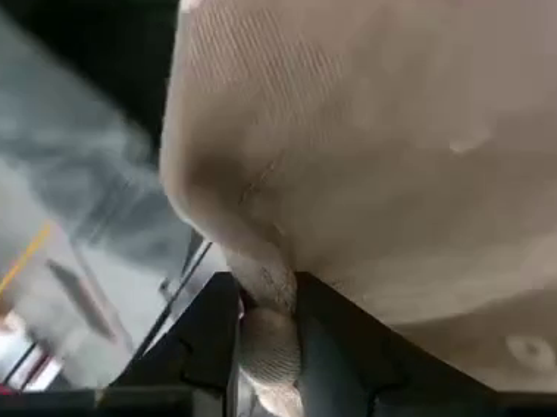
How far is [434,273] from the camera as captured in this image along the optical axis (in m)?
0.133

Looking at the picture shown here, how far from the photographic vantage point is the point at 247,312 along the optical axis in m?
0.099

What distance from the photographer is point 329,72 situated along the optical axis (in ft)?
0.318

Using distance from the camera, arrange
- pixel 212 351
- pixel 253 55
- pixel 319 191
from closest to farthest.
pixel 212 351
pixel 253 55
pixel 319 191

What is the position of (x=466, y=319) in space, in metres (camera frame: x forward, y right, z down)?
(0.138, 0.051, 0.031)

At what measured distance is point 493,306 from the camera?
138mm

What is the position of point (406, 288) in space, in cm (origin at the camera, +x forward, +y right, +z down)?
(13.4, 3.4, 2.2)

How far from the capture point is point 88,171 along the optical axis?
0.636 feet

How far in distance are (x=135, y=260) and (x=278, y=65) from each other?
0.178m

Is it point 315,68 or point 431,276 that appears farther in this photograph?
point 431,276

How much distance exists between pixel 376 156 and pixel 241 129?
3.4cm

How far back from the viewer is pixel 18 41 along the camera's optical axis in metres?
0.127

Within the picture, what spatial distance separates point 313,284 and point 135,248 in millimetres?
159

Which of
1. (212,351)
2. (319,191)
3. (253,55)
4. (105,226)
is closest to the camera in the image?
(212,351)

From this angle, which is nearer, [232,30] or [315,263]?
[232,30]

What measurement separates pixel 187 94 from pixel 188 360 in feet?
0.163

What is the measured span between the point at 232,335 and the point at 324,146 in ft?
0.158

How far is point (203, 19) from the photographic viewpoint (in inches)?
3.32

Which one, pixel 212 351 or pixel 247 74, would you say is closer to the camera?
pixel 212 351

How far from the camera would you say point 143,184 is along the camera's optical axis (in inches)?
8.16

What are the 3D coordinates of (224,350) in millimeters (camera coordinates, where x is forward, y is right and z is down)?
(69, -8, 21)

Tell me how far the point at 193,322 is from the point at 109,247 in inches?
6.67

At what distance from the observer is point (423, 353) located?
71 mm
